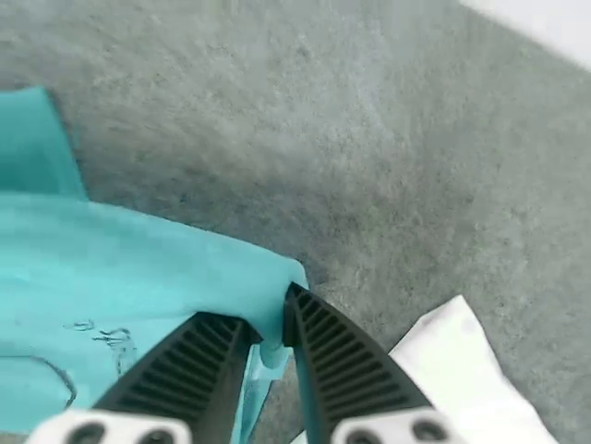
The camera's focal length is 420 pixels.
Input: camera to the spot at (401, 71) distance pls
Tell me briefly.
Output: The depth is 32.2 centimetres.
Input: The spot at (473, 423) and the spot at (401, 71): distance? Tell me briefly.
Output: Straight line: 25.8 centimetres.
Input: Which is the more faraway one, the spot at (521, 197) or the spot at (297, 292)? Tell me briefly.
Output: The more distant is the spot at (521, 197).
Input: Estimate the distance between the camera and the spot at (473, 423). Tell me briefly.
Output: Close to 28.4 centimetres.
